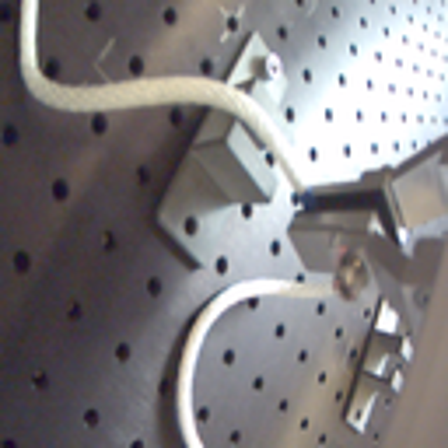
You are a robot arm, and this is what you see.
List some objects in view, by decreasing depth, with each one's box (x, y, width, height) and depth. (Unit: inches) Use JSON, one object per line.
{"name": "small silver metal bracket", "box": [343, 301, 70, 133], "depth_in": 9.3}
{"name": "white braided cable", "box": [175, 280, 161, 168], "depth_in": 6.8}
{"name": "small silver metal bracket", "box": [158, 35, 129, 231], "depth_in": 5.9}
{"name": "white braided cable", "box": [21, 0, 283, 192], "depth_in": 4.4}

